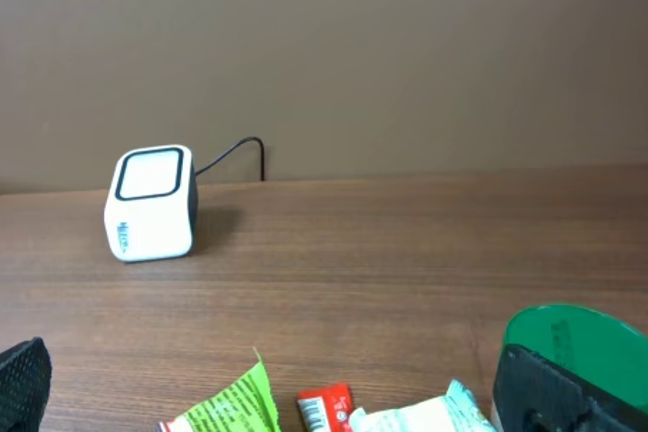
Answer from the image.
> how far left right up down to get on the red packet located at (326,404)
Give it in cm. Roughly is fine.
Right by 3cm and down by 18cm.
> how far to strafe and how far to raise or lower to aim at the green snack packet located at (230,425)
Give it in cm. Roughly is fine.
Left by 2cm and down by 16cm.
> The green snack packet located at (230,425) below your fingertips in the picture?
Yes.
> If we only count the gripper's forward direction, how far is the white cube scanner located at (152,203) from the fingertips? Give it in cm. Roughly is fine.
Roughly 36cm.
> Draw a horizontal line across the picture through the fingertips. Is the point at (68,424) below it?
Yes.
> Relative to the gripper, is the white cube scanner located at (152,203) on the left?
Yes.
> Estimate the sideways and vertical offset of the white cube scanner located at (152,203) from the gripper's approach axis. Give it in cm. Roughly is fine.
Left by 13cm and down by 14cm.
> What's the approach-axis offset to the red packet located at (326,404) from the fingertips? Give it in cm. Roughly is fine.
Roughly 15cm.
